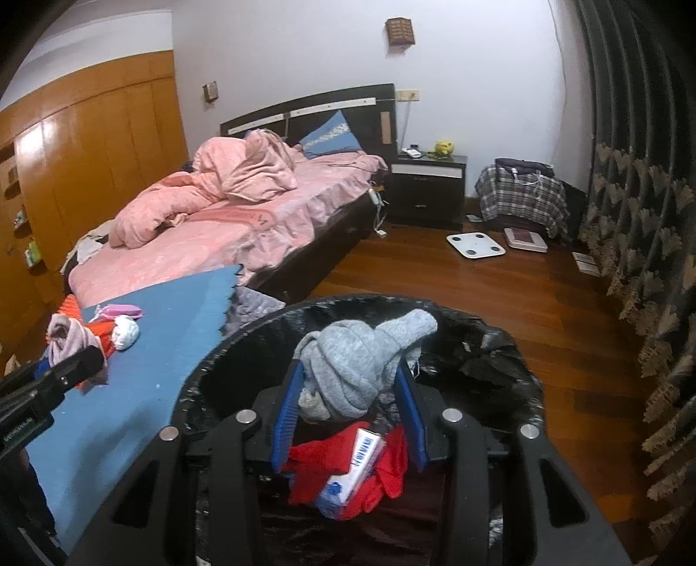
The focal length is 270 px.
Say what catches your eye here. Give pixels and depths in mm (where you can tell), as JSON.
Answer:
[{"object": "dark nightstand", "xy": [429, 192], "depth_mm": 1570}, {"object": "red cloth", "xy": [383, 475], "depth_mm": 274}, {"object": "wooden floor", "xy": [500, 283], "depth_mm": 1174}, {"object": "plaid bag", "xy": [522, 196], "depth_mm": 1373}, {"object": "dark curtain", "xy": [644, 174]}, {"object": "knotted grey sock", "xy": [353, 362], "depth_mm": 108}]

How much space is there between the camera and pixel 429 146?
1.702 meters

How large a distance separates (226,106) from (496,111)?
2.650m

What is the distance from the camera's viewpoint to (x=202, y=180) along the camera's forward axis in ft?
3.692

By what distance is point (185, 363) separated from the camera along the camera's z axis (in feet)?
0.962

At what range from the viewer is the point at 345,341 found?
0.114 m

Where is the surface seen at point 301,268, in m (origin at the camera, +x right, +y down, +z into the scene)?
(-0.200, -0.123, 1.135)

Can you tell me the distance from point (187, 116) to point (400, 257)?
11.122 ft

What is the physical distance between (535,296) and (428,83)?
1.610 metres

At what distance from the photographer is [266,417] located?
7.7 centimetres

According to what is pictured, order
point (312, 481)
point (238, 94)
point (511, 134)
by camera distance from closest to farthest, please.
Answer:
point (312, 481) < point (511, 134) < point (238, 94)

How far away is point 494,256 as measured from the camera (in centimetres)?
136.1

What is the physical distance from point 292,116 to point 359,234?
1.381 metres

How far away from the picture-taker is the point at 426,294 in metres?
1.181

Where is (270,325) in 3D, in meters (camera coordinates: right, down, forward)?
(-0.096, 0.036, 0.323)

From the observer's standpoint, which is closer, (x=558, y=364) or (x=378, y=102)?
(x=558, y=364)

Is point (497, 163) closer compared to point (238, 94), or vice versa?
point (497, 163)

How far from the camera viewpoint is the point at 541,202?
132.9cm
